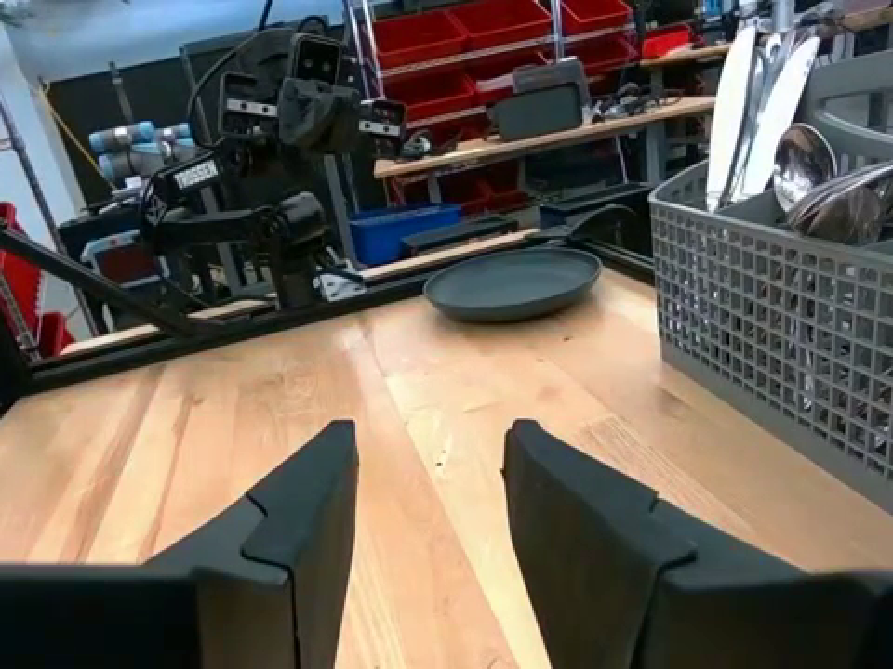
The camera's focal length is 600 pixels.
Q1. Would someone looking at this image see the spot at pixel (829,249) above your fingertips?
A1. yes

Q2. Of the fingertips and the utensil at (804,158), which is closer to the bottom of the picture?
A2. the fingertips

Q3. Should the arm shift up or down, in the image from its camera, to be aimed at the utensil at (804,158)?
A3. up

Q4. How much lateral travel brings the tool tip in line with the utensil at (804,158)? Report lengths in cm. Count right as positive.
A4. +25.7

